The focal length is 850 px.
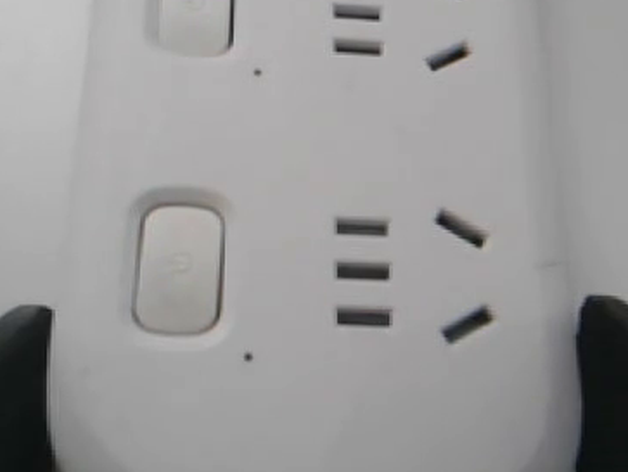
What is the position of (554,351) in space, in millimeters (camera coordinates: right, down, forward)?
(32, 15, 114)

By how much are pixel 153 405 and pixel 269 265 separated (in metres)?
0.02

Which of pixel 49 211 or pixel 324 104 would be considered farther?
pixel 49 211

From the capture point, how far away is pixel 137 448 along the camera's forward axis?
10.3 centimetres

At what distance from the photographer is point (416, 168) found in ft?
0.39

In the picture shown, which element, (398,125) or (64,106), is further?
(64,106)

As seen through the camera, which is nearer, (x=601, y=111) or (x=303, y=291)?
(x=303, y=291)

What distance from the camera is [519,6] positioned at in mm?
130

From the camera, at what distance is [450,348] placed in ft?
0.37

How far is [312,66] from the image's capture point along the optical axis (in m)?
0.12

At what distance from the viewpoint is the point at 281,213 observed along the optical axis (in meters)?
0.11

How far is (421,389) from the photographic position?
0.11 m

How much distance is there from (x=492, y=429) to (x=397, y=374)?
14 millimetres

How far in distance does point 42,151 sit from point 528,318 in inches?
3.31

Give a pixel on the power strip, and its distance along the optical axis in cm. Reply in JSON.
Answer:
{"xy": [310, 140], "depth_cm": 11.8}

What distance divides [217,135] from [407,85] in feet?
0.09

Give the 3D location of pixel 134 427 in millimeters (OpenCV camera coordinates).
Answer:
(-22, 23, 104)

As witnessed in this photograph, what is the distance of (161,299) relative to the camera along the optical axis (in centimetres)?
10.9
